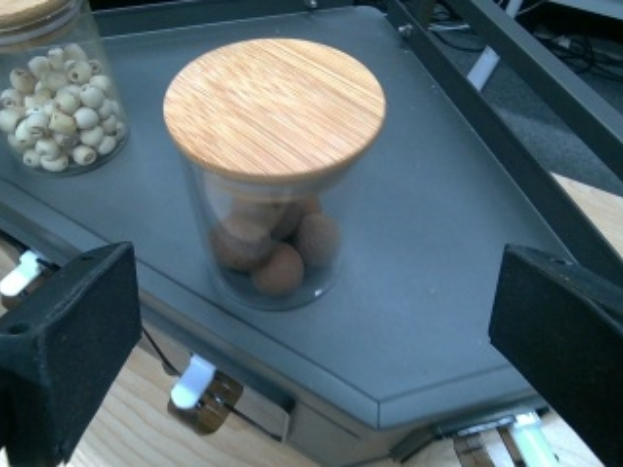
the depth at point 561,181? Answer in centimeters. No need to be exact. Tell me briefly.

Looks like 42 centimeters.

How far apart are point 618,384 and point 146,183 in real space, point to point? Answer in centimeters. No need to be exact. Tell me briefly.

Roughly 21 centimeters.

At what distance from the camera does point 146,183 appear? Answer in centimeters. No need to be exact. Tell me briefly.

22 centimeters.

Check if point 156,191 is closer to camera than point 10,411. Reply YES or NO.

NO

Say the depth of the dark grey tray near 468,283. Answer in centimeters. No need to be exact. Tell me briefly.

Approximately 20 centimeters.

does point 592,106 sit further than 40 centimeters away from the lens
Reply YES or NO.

NO

